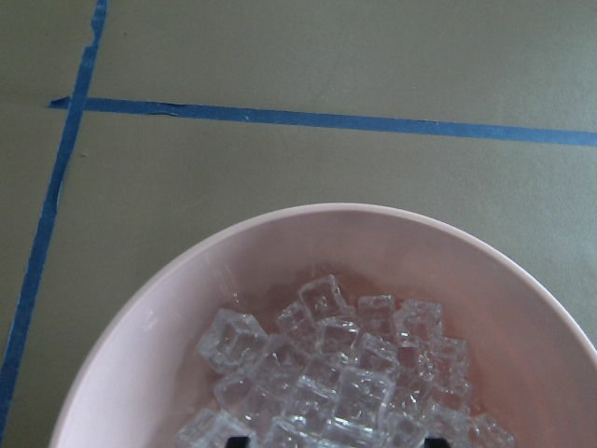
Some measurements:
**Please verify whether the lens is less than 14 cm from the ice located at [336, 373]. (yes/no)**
No

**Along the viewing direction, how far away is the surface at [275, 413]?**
Roughly 19.6 cm

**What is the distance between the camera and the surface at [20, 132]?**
Roughly 28.1 cm

